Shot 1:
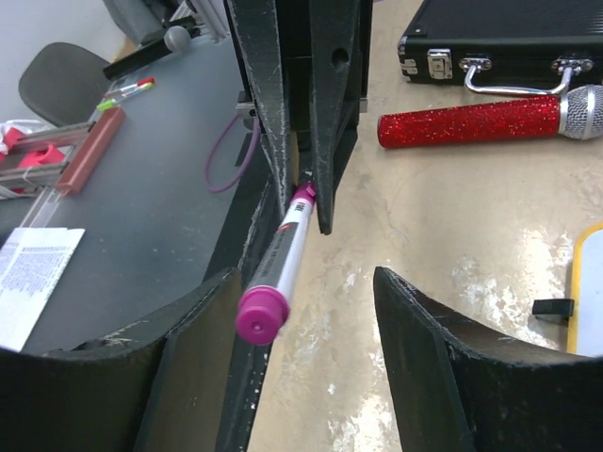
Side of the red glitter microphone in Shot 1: right.
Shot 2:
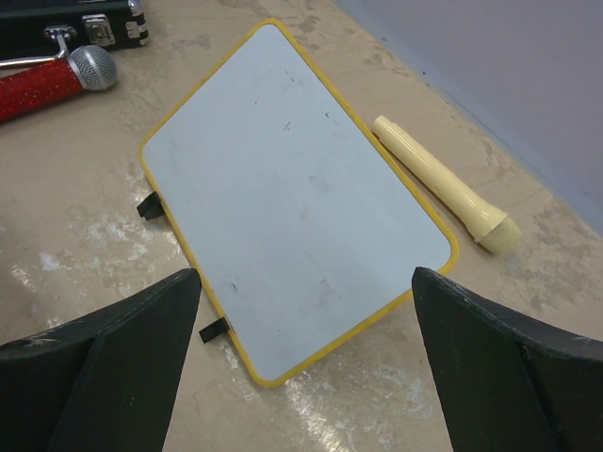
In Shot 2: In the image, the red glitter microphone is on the left.
